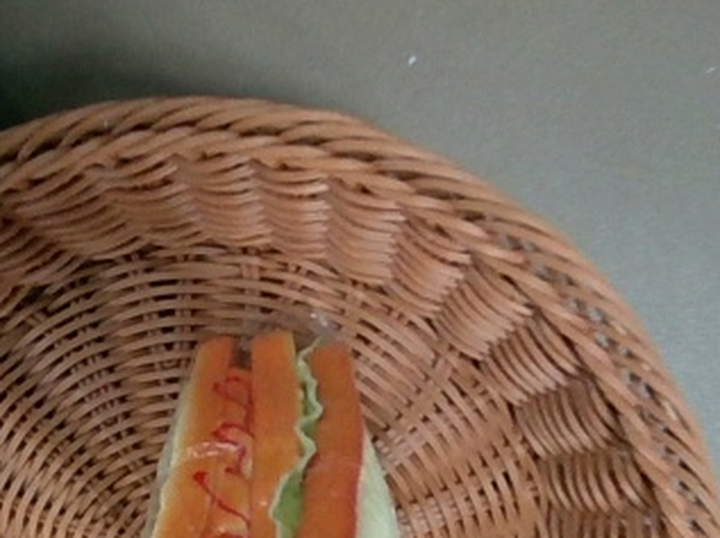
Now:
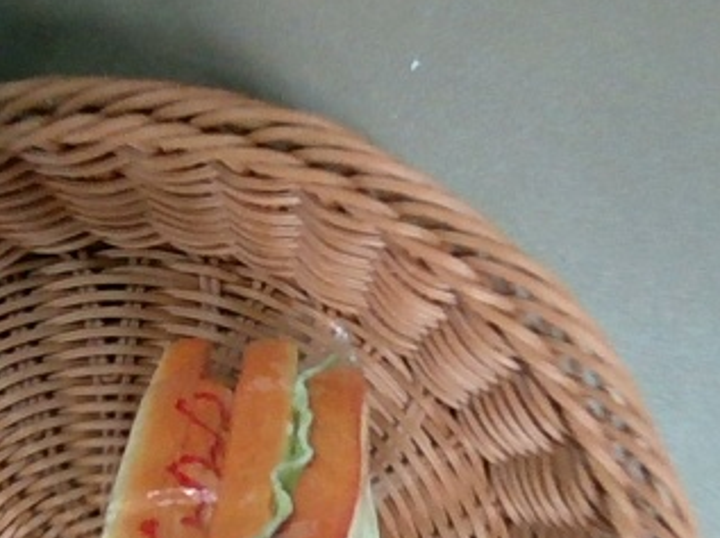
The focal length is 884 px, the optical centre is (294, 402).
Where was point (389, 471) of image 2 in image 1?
[425, 420]
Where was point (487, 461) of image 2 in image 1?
[511, 404]
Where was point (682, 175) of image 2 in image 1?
[659, 134]
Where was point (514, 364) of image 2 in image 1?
[527, 310]
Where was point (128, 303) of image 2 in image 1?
[179, 295]
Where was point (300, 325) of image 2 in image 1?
[334, 300]
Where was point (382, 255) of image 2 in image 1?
[403, 227]
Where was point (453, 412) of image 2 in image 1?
[476, 363]
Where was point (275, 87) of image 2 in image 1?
[291, 91]
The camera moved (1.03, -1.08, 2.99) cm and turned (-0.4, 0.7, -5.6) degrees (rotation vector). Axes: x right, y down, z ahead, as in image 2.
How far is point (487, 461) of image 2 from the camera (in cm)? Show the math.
Match in image 1: (511, 404)
Lens distortion: small
Without the rotation = (511, 404) rotated by (0.4, -0.7, 5.6) degrees = (499, 418)
Parallax in y = 418 - 461 = -43 px
Pixels from centre = 418 - 402 = 16 px
Depth = (focal length * move down - pixels from centre * move ahead) / parallax = (884 * (-1.08) - 16 * 2.99) / (-43) = (-954.72 - 47.84) / (-43) = -1002.56 / (-43) = 23.3 cm
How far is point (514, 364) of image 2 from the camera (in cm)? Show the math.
Match in image 1: (527, 310)
Lens distortion: small
Without the rotation = (527, 310) rotated by (0.4, -0.7, 5.6) degrees = (524, 327)
Parallax in y = 327 - 364 = -37 px
Pixels from centre = 327 - 402 = -75 px
Depth = (focal length * move down - pixels from centre * move ahead) / parallax = (884 * (-1.08) - (-75) * 2.99) / (-37) = (-954.72 - (-224.25)) / (-37) = -730.47 / (-37) = 19.7 cm
